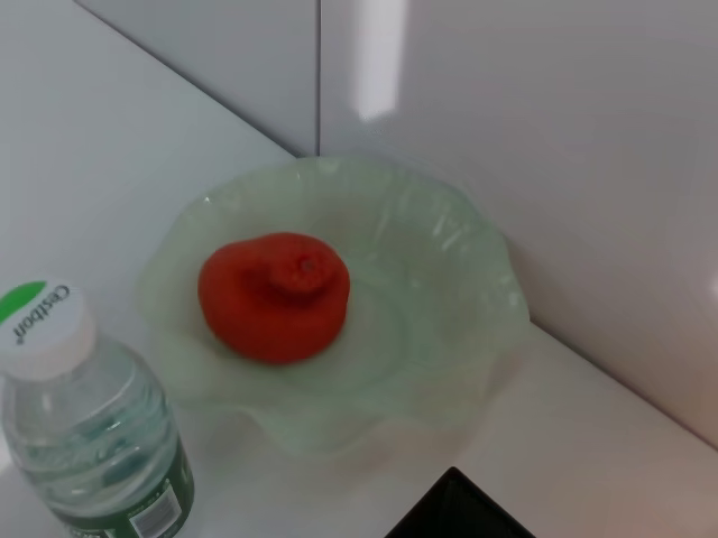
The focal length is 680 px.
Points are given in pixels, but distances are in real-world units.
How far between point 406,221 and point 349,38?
0.399 ft

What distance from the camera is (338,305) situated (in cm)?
39.6

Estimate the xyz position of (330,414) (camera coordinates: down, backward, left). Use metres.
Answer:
(0.083, -0.390, 0.021)

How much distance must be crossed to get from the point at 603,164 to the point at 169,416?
0.25m

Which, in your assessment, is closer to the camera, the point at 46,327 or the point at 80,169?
the point at 46,327

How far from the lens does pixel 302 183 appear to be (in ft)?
1.49

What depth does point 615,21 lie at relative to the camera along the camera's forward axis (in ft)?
1.01

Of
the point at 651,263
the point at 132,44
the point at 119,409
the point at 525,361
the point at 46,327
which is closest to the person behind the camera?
the point at 46,327

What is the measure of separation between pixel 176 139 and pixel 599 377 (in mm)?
365

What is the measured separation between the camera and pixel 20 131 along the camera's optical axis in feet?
1.78

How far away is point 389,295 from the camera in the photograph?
448 mm

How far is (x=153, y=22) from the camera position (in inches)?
23.15

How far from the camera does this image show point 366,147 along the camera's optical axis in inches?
19.02

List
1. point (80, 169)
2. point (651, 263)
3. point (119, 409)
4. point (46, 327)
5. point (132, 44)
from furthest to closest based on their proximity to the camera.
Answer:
1. point (132, 44)
2. point (80, 169)
3. point (651, 263)
4. point (119, 409)
5. point (46, 327)

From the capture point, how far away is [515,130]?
0.38m

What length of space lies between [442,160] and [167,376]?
21.3cm

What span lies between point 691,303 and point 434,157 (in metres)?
0.17

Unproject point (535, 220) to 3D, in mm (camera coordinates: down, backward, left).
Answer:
(-31, -410, -102)

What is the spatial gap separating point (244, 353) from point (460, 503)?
168 millimetres

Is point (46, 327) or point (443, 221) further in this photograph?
point (443, 221)

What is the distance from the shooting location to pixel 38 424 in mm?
238

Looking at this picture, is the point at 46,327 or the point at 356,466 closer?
the point at 46,327

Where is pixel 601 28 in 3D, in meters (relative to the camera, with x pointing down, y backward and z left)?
(-0.111, -0.315, -0.108)
